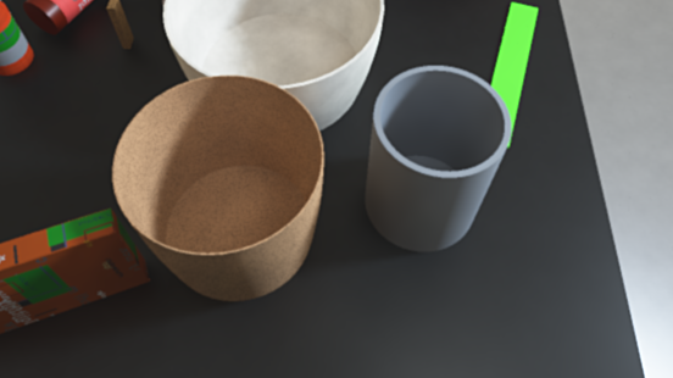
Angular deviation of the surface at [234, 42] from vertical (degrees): 90
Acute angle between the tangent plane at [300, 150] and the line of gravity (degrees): 5
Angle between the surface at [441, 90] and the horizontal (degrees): 90
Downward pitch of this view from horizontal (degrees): 61
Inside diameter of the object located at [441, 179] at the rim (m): 0.089
